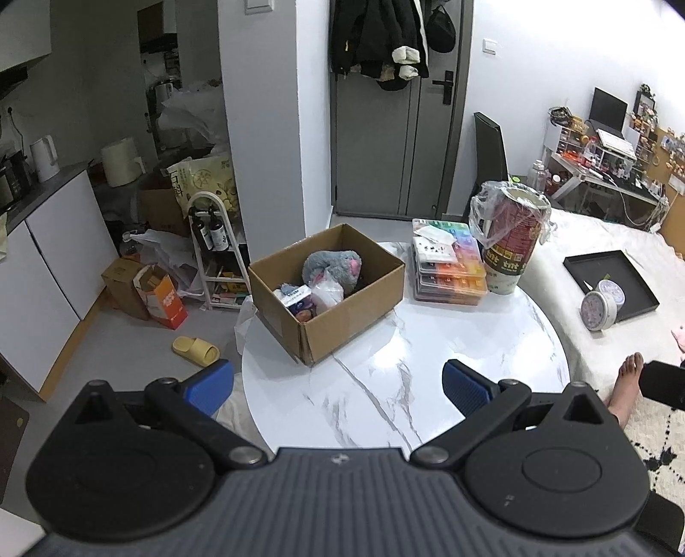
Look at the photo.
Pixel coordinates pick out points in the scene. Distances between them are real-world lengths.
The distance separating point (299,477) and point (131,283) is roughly 1539 mm.
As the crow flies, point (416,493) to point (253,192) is 1159 mm.
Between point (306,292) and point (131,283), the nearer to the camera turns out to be point (306,292).
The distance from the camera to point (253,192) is 1093 mm.
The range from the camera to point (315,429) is 395 mm.
